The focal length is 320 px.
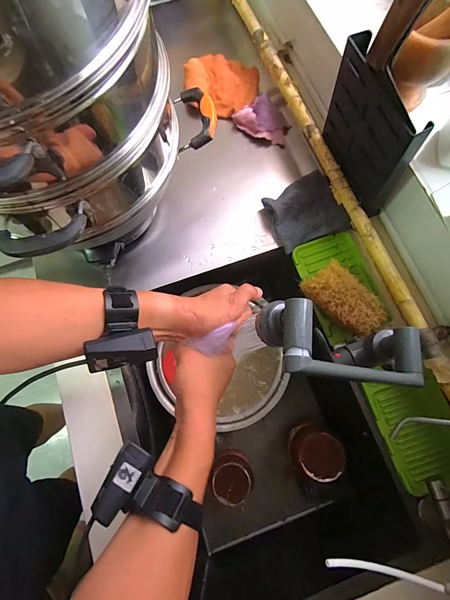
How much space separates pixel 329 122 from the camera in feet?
1.73

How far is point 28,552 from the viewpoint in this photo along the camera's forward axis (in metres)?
0.50

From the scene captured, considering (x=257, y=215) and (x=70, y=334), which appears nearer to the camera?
(x=70, y=334)

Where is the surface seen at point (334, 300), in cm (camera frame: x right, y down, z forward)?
(17.0, 0.1, 49.0)

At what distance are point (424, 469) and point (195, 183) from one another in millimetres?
635

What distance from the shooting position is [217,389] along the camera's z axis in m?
0.39

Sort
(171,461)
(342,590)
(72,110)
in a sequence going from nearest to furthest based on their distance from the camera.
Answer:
(72,110) < (171,461) < (342,590)

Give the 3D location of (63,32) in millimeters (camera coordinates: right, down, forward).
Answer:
(-113, -187, 221)

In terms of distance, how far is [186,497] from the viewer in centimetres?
30.3

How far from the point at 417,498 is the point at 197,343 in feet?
1.35

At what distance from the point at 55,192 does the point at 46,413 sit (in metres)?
0.81

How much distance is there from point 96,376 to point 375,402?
461 mm

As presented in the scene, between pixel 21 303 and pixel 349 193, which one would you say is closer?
pixel 21 303

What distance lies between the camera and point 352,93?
17.40 inches

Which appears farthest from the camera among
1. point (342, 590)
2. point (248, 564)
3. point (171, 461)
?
point (248, 564)

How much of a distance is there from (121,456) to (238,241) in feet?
1.33

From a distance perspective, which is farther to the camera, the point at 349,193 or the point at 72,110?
the point at 349,193

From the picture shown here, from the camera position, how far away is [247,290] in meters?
0.41

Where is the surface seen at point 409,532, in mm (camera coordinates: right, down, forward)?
(272, 344, 466)

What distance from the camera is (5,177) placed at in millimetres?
228

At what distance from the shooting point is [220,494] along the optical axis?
57.4 cm

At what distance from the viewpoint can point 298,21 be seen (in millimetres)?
606

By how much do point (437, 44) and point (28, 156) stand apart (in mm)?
461
